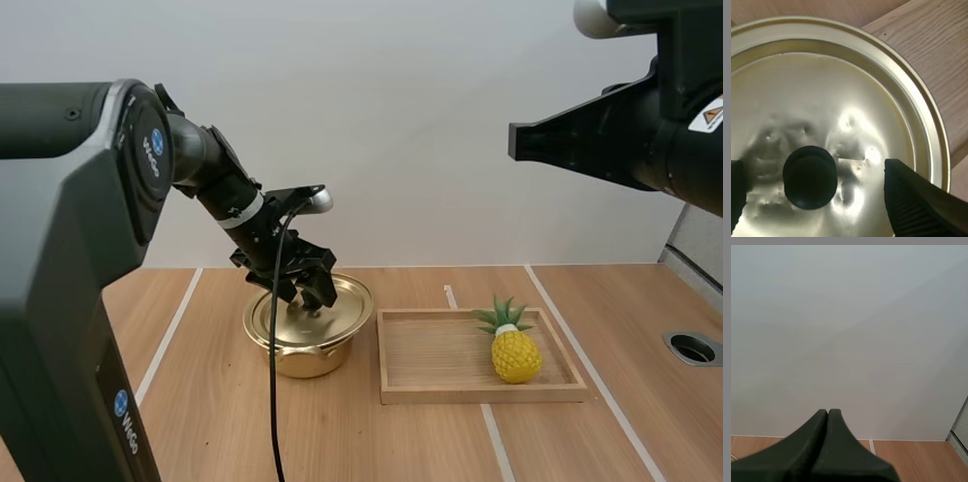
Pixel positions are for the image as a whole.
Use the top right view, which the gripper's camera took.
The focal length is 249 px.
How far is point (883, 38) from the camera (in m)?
0.232
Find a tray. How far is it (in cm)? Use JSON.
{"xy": [951, 56], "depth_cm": 25.8}
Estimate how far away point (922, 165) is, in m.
0.153
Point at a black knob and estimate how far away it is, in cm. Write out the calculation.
Position in the image: (809, 177)
Edge pixels: (810, 145), (810, 210)
Apparent size = 210 - 145 = 65 px
Physical size ≈ 3.1 cm
Distance = focal length · physical size / apparent size = 249 · 3.1 / 65 = 11.9 cm
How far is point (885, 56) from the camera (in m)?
0.146
